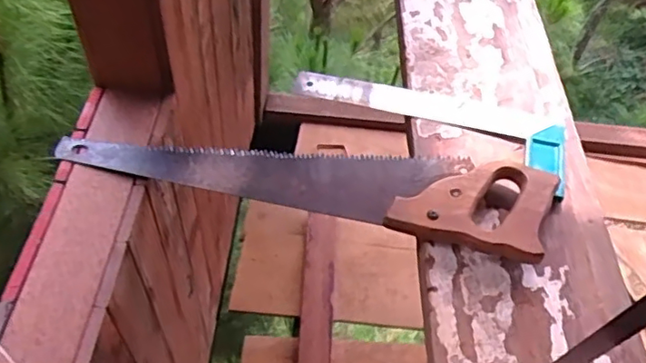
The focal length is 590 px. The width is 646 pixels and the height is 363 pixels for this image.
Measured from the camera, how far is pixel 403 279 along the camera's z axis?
4.081 ft

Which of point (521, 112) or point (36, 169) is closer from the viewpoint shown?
point (521, 112)

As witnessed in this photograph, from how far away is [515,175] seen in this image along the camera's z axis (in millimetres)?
585

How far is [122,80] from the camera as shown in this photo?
2.099 feet

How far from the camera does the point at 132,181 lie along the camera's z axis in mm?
592

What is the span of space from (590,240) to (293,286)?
2.415ft

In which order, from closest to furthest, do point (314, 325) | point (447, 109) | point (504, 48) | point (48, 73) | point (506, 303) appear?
point (506, 303) → point (447, 109) → point (504, 48) → point (314, 325) → point (48, 73)

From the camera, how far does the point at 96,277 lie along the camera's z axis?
0.528m

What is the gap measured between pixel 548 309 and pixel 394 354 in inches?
26.97

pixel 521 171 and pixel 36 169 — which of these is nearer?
pixel 521 171

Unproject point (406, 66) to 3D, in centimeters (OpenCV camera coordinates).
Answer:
(10.0, -13.7, 70.1)

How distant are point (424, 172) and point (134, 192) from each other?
0.946 feet

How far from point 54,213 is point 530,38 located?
0.587m

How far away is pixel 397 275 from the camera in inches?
49.16

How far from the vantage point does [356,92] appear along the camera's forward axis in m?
0.667

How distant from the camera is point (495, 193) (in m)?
0.587

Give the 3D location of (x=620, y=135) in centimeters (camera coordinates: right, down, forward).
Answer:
(77.5, -12.0, 153.4)

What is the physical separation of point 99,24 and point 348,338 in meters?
0.799

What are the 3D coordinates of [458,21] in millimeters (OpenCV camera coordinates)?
(173, -204, 749)

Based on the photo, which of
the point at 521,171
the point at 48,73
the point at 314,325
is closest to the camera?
the point at 521,171

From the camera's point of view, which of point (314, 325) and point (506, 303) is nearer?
point (506, 303)

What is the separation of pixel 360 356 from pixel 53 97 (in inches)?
34.97

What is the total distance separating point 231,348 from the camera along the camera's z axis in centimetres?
247.6
